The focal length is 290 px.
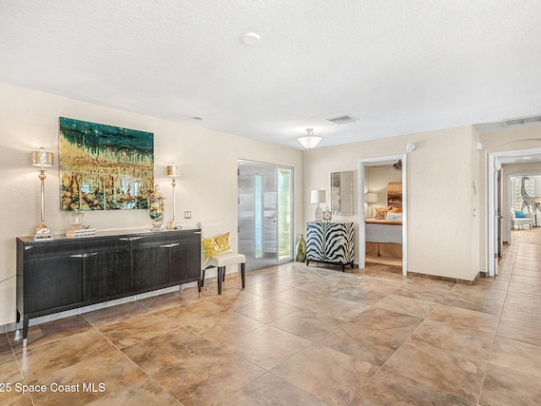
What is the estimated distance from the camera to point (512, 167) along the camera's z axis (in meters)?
8.86

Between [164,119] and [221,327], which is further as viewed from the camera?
[164,119]

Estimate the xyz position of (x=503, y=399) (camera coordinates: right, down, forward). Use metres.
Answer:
(1.58, 1.33, 1.93)

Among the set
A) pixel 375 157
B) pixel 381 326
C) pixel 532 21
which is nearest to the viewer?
pixel 532 21

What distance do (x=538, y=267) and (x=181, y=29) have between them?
738 cm

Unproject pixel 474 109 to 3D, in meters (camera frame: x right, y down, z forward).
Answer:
(2.74, -1.25, 3.84)

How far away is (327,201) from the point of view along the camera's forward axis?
647cm

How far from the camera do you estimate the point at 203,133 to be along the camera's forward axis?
4.93 m

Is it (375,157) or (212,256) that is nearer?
(212,256)

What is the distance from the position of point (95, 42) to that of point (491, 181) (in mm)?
6111

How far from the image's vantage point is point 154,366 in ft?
8.03

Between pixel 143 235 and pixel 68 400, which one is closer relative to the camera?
pixel 68 400

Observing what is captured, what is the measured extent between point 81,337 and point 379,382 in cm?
285

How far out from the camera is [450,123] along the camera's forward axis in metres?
4.52

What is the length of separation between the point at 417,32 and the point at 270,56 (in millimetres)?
1155

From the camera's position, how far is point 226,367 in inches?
94.8

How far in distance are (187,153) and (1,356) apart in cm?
313

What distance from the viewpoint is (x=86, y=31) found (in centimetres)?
220

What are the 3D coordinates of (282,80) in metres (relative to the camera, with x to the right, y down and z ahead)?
(0.13, -1.25, 2.99)

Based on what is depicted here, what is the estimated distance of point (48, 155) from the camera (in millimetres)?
3217

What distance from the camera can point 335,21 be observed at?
2.04 meters

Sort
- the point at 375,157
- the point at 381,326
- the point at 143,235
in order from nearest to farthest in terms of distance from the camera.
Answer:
the point at 381,326 → the point at 143,235 → the point at 375,157

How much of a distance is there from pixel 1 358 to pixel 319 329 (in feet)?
9.49
